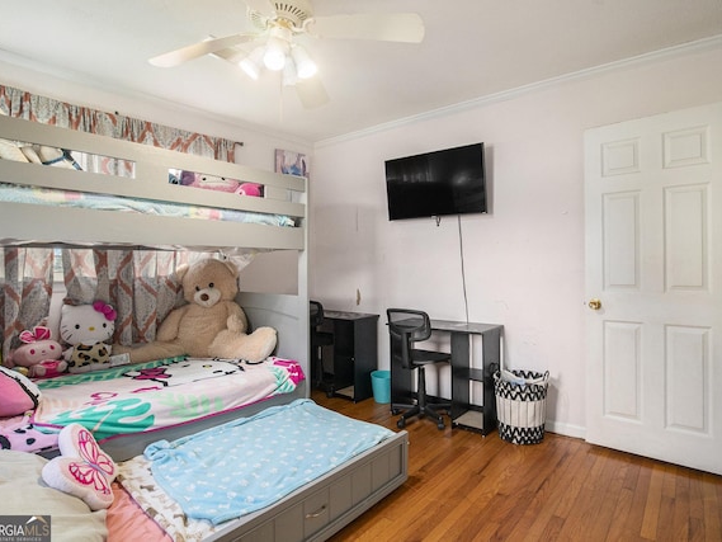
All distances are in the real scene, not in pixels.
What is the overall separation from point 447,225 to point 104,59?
2627mm

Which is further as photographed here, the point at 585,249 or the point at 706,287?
the point at 585,249

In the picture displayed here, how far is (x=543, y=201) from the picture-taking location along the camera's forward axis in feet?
9.43

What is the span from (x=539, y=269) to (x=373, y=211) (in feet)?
5.37

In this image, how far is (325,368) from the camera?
4092mm

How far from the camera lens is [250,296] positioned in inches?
130

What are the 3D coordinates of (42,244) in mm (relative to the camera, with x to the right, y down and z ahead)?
(-1833, -154, 2399)

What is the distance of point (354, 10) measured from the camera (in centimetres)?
204

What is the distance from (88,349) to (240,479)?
170 centimetres

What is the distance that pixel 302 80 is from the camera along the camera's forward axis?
2.06m

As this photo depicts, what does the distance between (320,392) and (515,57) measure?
313 centimetres

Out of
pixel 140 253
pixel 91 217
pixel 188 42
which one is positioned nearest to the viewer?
pixel 91 217

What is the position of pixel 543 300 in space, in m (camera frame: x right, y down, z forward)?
(1.33, 0.21, 2.87)

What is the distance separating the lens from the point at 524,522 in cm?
181

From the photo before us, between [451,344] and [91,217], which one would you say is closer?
[91,217]

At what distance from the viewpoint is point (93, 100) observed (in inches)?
114

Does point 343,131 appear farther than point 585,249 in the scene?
Yes

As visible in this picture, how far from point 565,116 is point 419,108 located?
44.9 inches

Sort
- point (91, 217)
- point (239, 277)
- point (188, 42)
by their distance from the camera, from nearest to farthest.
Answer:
1. point (91, 217)
2. point (188, 42)
3. point (239, 277)

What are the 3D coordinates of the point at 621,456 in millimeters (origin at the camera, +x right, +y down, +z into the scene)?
(1604, 1140, 2413)

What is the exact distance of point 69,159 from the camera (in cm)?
195

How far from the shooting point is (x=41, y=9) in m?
2.08

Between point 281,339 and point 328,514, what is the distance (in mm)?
1442
